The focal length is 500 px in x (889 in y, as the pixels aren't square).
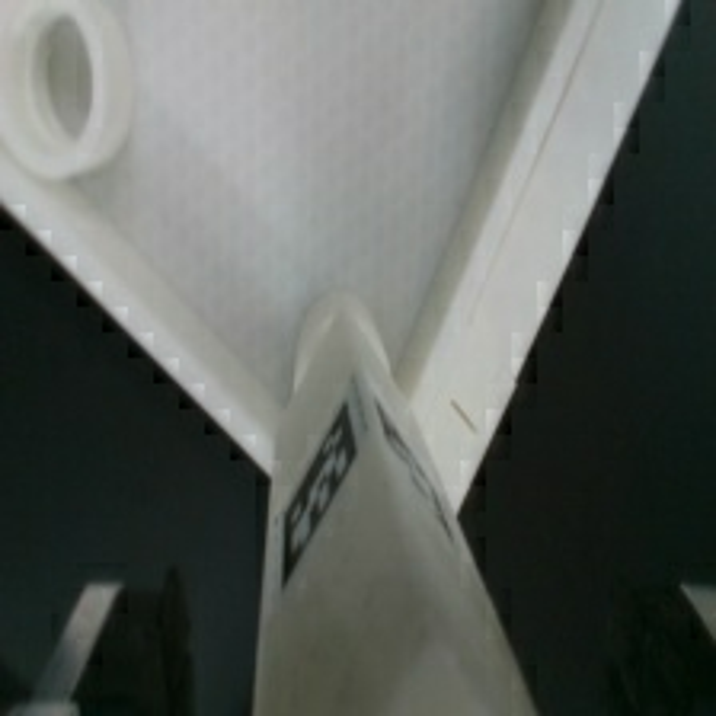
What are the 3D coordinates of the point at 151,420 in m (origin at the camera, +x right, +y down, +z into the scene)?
(-0.079, 0.014, 0.190)

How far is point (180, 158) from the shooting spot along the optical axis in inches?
6.94

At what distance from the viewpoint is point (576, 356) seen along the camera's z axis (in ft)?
0.67

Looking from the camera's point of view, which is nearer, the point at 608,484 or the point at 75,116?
the point at 75,116

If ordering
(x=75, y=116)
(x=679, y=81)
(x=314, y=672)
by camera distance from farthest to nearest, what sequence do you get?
(x=679, y=81) > (x=75, y=116) > (x=314, y=672)

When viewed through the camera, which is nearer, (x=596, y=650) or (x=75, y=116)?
(x=75, y=116)

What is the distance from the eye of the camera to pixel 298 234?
7.25 inches

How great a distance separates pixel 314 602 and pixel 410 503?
18 mm

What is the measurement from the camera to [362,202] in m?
0.18

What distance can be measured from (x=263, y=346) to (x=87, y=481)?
7.2cm

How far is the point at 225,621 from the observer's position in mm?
205

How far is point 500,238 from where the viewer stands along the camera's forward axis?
0.17 m

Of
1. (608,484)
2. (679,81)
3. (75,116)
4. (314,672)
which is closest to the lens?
(314,672)

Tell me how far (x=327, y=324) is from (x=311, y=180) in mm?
33

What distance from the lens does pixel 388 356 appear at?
193 mm

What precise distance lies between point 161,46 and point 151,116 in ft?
0.04

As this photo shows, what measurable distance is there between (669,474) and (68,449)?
243 mm

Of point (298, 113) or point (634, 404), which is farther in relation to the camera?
point (634, 404)

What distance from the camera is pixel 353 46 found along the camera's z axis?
0.18m

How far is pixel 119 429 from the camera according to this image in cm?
18.9

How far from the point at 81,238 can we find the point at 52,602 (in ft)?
0.30

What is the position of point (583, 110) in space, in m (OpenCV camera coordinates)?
(0.070, -0.043, 0.162)

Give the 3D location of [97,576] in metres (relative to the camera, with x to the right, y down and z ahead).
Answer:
(-0.103, 0.049, 0.197)
